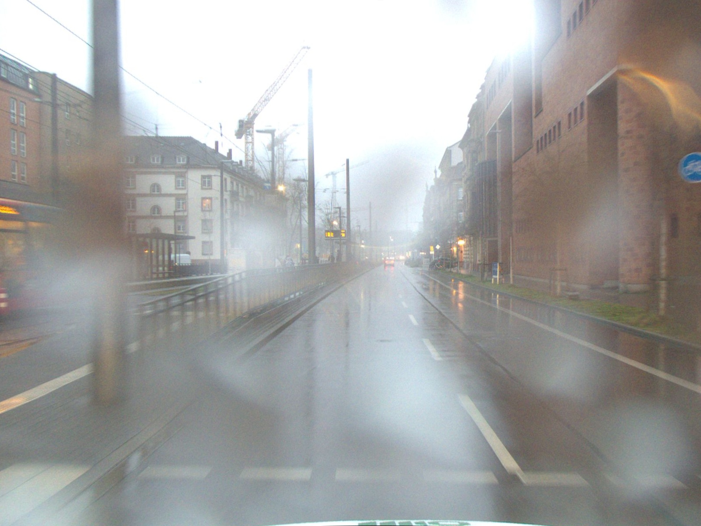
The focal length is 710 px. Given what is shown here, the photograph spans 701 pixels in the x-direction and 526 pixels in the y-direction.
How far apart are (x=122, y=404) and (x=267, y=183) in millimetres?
12704

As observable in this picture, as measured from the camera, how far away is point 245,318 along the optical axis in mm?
14623

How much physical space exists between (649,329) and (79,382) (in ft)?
40.5

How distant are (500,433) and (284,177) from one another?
14.1 metres

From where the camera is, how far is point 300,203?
779 inches

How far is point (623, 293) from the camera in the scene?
27.8 metres

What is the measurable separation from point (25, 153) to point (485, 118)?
44863 mm

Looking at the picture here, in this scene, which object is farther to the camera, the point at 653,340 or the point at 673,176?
the point at 673,176

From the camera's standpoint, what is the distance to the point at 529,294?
31.3 m

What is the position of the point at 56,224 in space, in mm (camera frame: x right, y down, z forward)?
(-8413, -1049, 20617)

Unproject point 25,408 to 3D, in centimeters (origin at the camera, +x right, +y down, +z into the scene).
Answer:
(-335, 143, 744)

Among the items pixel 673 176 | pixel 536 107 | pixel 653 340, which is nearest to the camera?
pixel 653 340

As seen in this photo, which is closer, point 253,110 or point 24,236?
point 24,236

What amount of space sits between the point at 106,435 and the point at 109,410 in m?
0.90

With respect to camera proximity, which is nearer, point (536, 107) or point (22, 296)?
point (22, 296)

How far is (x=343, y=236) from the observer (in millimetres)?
56347

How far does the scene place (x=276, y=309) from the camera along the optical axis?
17985 mm

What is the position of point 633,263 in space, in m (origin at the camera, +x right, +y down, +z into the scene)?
(11.15, 0.02, 27.44)

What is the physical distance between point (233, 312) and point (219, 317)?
123 cm

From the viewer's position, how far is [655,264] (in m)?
31.7

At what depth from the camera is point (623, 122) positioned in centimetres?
2770

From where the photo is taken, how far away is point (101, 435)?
6.44 m

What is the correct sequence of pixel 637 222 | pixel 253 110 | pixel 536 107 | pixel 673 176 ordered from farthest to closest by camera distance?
pixel 536 107 > pixel 637 222 > pixel 253 110 > pixel 673 176
